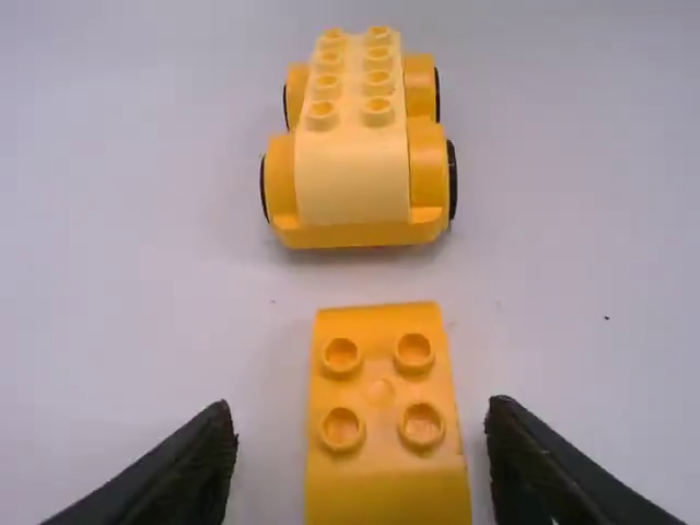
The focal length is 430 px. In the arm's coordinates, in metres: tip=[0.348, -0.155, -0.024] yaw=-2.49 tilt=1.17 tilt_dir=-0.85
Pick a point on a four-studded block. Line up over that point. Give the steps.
Four-studded block: at (380, 396)
Where the gripper would land: (361, 421)
Offset right in the picture ≈ 0.005 m
Offset up in the picture ≈ 0.003 m
Picture right, in the arm's axes = (cos(yaw), sin(yaw)) = (cos(-2.49), sin(-2.49)) = (-0.795, -0.606)
Picture up, in the arm's axes = (-sin(yaw), cos(yaw)) = (0.606, -0.795)
Move = offset right × picture right + offset up × picture up = 0.005 × (-0.795, -0.606) + 0.003 × (0.606, -0.795) = (-0.002, -0.005) m
Goal = tip + move = (0.348, -0.155) + (-0.002, -0.005) = (0.346, -0.160) m
Length of the move = √((-0.002)² + (-0.005)²) = 0.005 m
Already lined up (within 0.02 m)? 0.005 < 0.02, so yes
